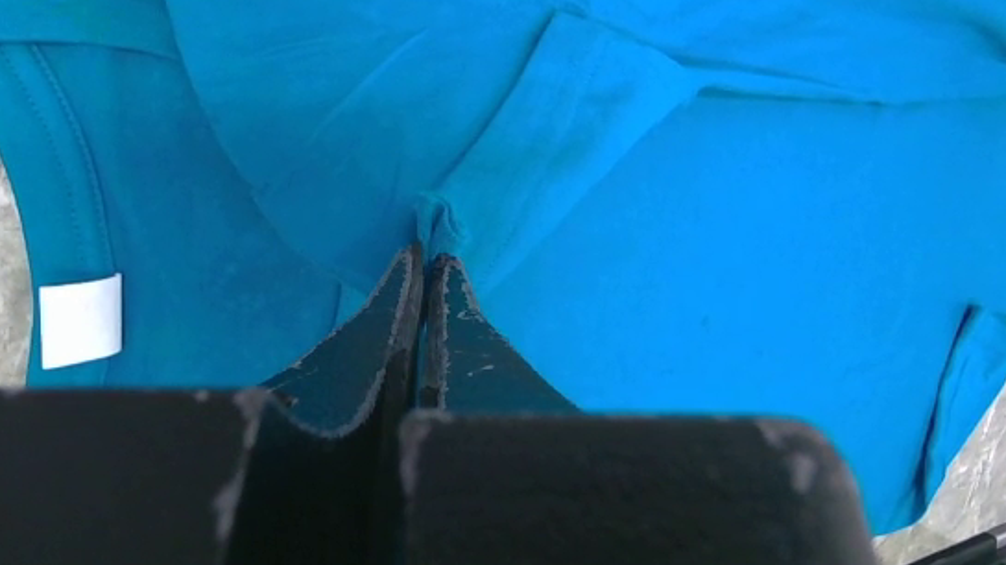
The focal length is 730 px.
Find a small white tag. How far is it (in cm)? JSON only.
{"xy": [78, 312], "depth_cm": 21.6}
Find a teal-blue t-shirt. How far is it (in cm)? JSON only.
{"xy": [730, 178], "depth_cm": 35.7}
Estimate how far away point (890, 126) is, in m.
0.415
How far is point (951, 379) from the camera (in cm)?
47.7
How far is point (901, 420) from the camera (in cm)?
46.0
